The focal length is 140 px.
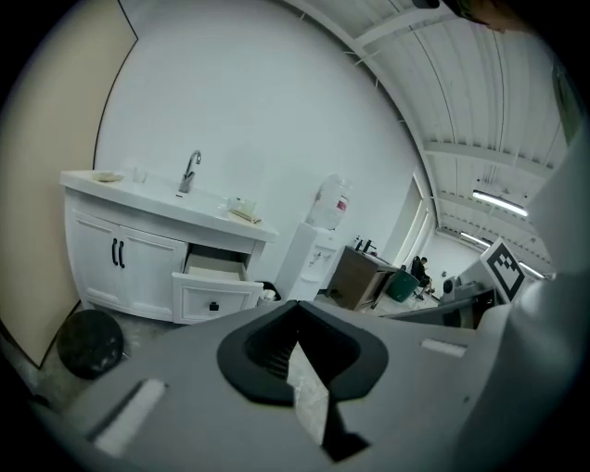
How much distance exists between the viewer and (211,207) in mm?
734

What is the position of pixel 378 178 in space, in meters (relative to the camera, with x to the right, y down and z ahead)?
(1.103, -0.759, 1.603)

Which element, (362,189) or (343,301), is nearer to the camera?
(362,189)

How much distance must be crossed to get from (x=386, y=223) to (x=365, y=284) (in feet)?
4.055

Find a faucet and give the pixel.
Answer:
(189, 172)

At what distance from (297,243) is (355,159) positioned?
1.086 m

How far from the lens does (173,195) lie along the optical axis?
0.637m

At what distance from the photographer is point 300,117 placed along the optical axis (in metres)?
0.909

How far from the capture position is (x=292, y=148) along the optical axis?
0.986m

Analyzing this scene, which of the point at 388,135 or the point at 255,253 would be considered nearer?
the point at 255,253

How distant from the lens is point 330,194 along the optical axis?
1089mm

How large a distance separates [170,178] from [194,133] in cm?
31.6

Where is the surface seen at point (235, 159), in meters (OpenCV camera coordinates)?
(-0.401, -0.517, 0.828)

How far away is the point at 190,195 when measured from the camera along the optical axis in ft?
2.374

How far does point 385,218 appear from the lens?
79.23 inches

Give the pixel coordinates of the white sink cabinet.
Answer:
(138, 269)

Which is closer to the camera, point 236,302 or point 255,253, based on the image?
point 236,302

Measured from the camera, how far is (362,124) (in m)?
1.197

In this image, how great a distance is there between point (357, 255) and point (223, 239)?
149.1cm

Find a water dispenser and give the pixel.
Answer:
(318, 245)
